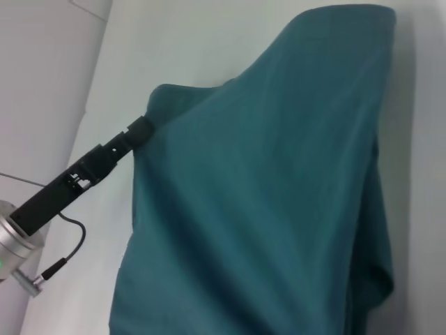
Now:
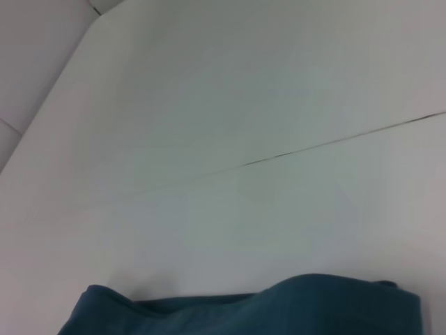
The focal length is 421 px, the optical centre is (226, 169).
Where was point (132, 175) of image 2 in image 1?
[188, 16]
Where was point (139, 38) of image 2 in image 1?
out of view
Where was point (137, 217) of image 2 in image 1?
[196, 47]
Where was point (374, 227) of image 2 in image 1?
out of view
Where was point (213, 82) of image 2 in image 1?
out of view
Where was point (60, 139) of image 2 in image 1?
[134, 11]
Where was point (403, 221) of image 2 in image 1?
out of view
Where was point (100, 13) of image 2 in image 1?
out of view
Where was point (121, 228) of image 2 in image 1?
[186, 60]
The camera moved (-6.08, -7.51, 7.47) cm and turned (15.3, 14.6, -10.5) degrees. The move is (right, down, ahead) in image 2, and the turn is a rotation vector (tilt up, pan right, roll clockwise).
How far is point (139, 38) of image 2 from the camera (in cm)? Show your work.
Match in image 1: out of view, so can't triangulate
Depth ~ 76.1 cm
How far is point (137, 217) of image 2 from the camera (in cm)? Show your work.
Match in image 1: (196, 47)
Lens distortion: small
Corrected for the turn = (196, 47) rotated by (-15.3, -14.6, 10.5) degrees = (101, 147)
Disparity in y = 147 - 217 = -70 px
Pixels from centre = 147 - 169 = -22 px
Depth = (focal length * move down - pixels from centre * move ahead) / disparity = (421 * (-7.51) - (-22) * 7.47) / (-70) = (-3161.71 - (-164.34)) / (-70) = -2997.37 / (-70) = 42.8 cm
